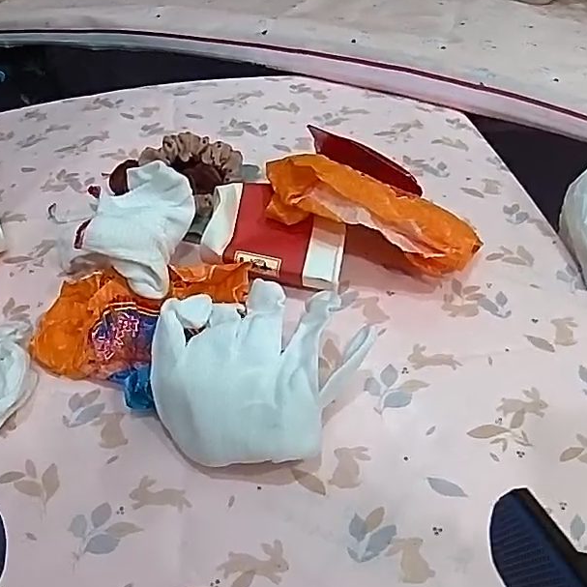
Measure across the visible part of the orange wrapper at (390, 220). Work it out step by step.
Physical span ≈ 13.7 cm
Opposite edges: (268, 177), (476, 250)
Apparent span = sqrt((476 - 268)^2 + (250 - 177)^2) = 220 px
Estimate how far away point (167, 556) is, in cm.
24.9
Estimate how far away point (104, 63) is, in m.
0.752
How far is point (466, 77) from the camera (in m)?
0.520
